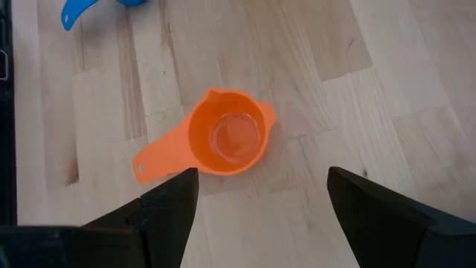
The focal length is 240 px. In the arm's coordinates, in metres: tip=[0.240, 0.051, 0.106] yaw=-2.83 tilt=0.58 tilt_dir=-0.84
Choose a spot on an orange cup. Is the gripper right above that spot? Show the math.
Orange cup: at (227, 139)
Where the gripper would land: (284, 176)
Offset right in the image: about -0.053 m
Offset up in the image: about 0.036 m
Image right, in the arm's axes = (cos(yaw), sin(yaw)) = (cos(-2.83), sin(-2.83)) = (-0.952, -0.307)
Image up, in the arm's axes = (-sin(yaw), cos(yaw)) = (0.307, -0.952)
Move = offset right * image right + offset up * image up = -0.053 * (-0.952, -0.307) + 0.036 * (0.307, -0.952) = (0.062, -0.018) m
New position = tip + move = (0.240, 0.051) + (0.062, -0.018) = (0.302, 0.033) m
Length of the move = sqrt(0.062^2 + (-0.018)^2) = 0.065 m
Lined up (within 0.02 m)? 0.065 >= 0.02, so no
